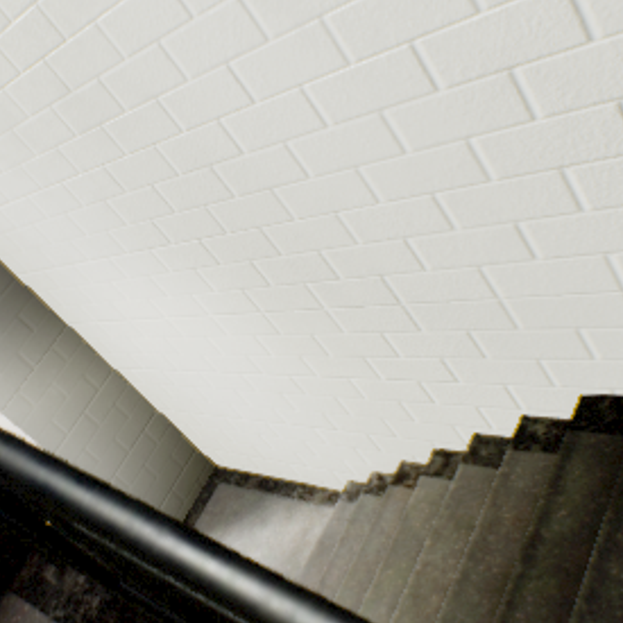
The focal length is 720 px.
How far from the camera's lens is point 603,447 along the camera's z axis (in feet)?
8.91

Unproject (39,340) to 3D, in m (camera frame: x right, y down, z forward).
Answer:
(-1.87, 0.20, 4.71)

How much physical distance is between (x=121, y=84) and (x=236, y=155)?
1.66 feet

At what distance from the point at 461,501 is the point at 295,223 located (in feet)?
4.67

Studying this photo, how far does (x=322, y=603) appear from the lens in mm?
595

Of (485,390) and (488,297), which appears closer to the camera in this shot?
(488,297)

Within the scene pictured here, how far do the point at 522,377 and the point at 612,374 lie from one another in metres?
0.34

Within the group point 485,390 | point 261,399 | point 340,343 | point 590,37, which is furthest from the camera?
point 261,399

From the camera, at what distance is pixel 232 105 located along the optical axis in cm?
249

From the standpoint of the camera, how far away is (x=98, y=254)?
3.82 metres

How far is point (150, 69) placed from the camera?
2.52 m

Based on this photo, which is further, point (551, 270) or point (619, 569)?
point (551, 270)

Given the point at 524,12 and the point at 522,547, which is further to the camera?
the point at 522,547

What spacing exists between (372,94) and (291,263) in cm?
101

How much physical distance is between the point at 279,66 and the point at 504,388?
1607 millimetres

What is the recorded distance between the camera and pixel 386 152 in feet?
7.80

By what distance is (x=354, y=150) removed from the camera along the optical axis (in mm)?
2426

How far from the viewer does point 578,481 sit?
2668 millimetres

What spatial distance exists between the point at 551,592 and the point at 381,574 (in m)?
1.14

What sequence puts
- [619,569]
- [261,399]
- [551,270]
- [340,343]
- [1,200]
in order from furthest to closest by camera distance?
[261,399] > [1,200] > [340,343] > [551,270] > [619,569]

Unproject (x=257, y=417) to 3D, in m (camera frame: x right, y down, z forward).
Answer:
(-0.37, 0.68, 4.60)

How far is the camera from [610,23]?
180 cm

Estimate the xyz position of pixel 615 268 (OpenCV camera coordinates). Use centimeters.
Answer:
(87, -12, 237)
